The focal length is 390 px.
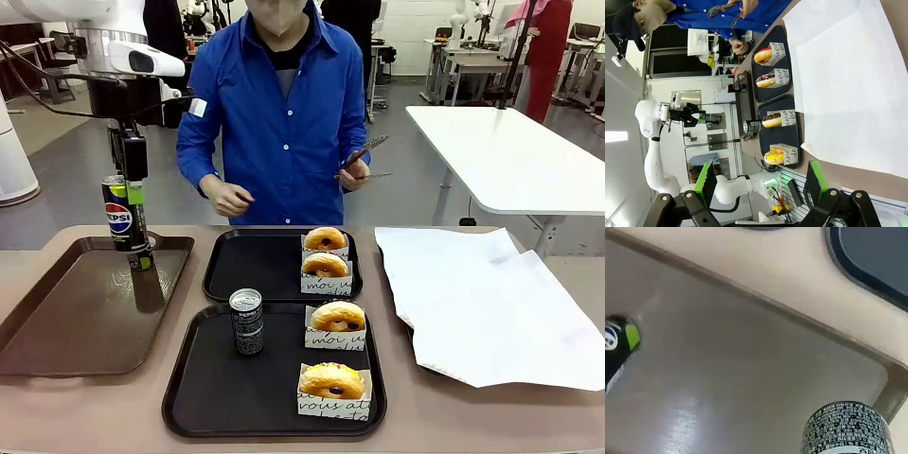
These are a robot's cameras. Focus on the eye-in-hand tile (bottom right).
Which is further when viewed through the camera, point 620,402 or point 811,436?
point 620,402

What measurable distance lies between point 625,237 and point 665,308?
0.271 ft

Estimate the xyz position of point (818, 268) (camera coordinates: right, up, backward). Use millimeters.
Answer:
(58, 70, -371)

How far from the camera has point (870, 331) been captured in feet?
1.287

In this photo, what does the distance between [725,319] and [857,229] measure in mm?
155

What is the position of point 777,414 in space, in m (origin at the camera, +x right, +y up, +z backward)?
(0.023, -0.082, -0.431)

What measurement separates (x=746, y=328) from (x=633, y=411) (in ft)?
0.544

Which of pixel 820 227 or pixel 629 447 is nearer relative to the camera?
pixel 820 227

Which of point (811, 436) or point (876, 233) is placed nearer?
point (811, 436)

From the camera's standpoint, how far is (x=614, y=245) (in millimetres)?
368

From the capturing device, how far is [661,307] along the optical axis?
0.389 metres

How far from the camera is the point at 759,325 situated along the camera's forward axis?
39.3 cm

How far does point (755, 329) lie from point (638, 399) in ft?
0.514

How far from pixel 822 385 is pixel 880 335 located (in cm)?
8.3

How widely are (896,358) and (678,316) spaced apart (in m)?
0.226

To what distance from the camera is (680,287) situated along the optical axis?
0.381 m

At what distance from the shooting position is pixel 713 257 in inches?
14.62

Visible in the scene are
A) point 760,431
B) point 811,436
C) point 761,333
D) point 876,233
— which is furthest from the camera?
point 760,431

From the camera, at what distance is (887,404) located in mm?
410

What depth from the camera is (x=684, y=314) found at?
39.1 centimetres

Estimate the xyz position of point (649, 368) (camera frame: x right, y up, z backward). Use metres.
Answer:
(-0.116, -0.028, -0.414)

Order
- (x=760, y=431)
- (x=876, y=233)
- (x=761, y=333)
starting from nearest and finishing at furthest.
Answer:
(x=876, y=233) → (x=761, y=333) → (x=760, y=431)

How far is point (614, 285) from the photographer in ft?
1.254
